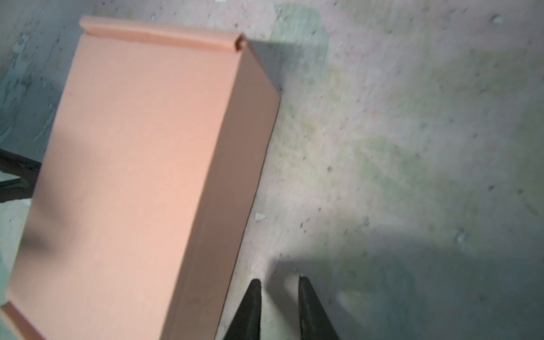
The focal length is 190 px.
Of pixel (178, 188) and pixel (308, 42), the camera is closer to pixel (178, 188).
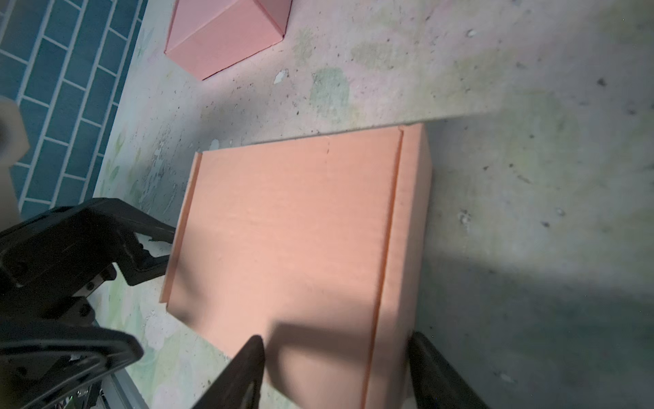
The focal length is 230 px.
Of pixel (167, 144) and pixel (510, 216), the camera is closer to pixel (510, 216).
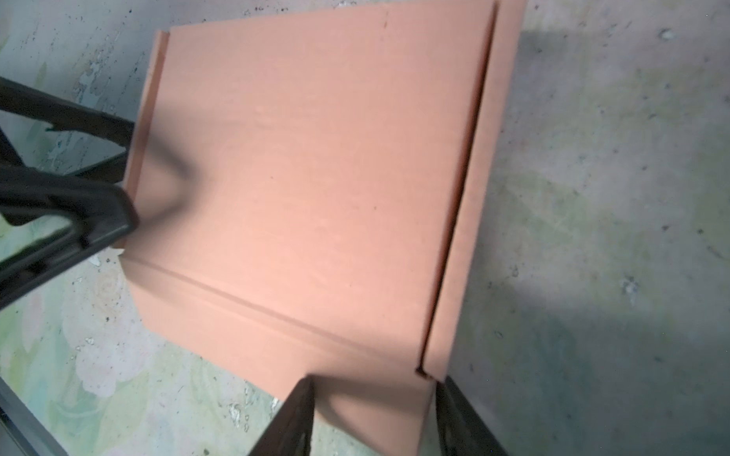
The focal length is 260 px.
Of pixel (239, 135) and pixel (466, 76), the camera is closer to pixel (466, 76).
